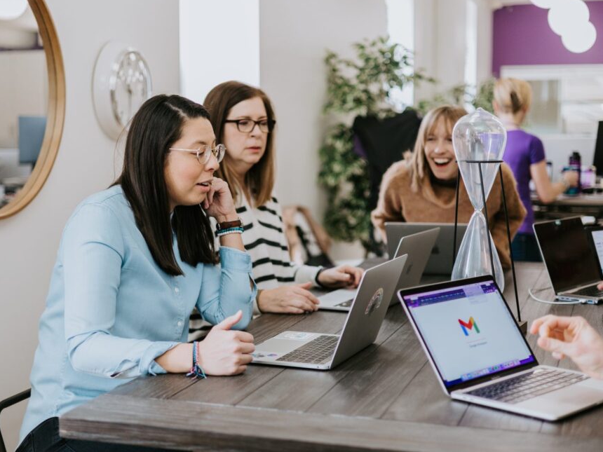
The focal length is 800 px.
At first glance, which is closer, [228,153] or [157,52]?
[228,153]

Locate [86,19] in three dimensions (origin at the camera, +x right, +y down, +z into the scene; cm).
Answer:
(-80, -77, 295)

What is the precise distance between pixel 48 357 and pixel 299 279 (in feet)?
3.65

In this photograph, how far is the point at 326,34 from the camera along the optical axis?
550 centimetres

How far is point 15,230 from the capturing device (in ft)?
8.61

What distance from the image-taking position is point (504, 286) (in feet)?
8.91

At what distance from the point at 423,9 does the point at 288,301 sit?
22.0 ft

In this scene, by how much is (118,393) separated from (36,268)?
1399mm

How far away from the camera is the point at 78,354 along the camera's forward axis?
5.27ft

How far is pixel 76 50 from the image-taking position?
290cm

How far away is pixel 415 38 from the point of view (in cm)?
805

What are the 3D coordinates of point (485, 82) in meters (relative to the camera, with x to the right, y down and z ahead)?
(2.00, -1.56, 8.73)

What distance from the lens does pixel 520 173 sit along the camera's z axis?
4666mm

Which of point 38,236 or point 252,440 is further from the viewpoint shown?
point 38,236

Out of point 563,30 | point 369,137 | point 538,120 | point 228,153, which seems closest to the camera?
point 228,153

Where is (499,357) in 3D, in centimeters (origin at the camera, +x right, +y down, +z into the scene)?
(38, 25, 155)

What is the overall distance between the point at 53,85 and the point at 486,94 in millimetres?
6062

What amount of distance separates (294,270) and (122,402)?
138 centimetres

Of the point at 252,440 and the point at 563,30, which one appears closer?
the point at 252,440

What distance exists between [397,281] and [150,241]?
2.18 ft

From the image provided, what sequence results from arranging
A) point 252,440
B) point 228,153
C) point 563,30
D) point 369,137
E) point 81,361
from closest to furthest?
point 252,440
point 81,361
point 228,153
point 369,137
point 563,30

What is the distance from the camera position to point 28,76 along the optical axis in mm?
2666

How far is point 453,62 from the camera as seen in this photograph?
8.84 m
